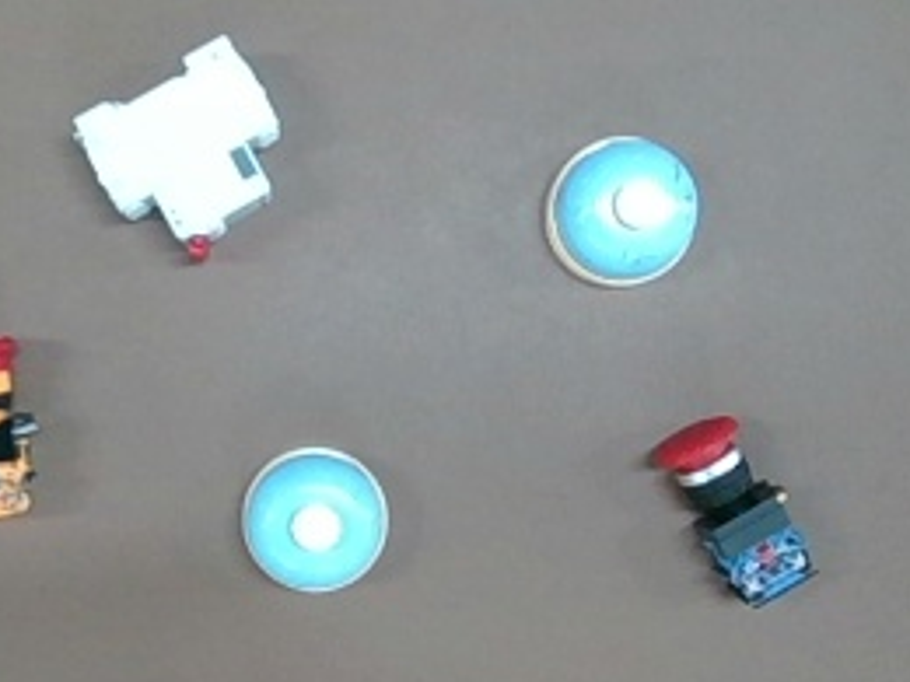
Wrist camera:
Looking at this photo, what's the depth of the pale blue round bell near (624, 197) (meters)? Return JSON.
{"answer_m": 0.569}
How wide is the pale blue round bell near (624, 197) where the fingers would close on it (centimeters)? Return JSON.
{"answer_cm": 6.3}
